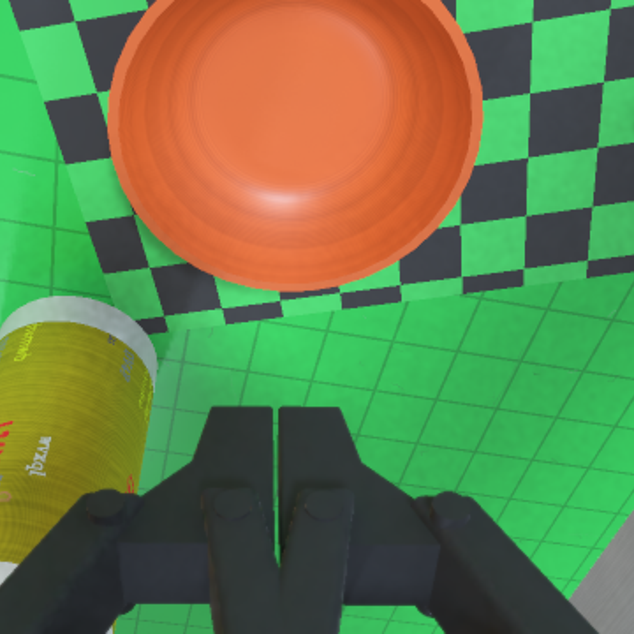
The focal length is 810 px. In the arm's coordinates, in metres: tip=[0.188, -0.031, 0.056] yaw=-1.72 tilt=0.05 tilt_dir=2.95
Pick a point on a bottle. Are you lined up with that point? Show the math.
Bottle: pixel (25, 455)
Where the gripper would land: (271, 67)
Gap right in the image: about -0.069 m
Gap up in the image: about -0.086 m
Image right, in the arm's axes = (cos(yaw), sin(yaw)) = (cos(-1.72), sin(-1.72)) = (-0.149, -0.989)
Image up, in the arm's axes = (-sin(yaw), cos(yaw)) = (0.989, -0.149)
Move = gap right * image right + gap up * image up = -0.069 * (-0.149, -0.989) + (-0.086) * (0.989, -0.149) = (-0.075, 0.081) m
New position = tip + move = (0.188, -0.031) + (-0.075, 0.081) = (0.113, 0.050) m
Length of the move = sqrt((-0.075)^2 + 0.081^2) = 0.110 m
Lined up (within 0.02 m)? 0.110 >= 0.02, so no
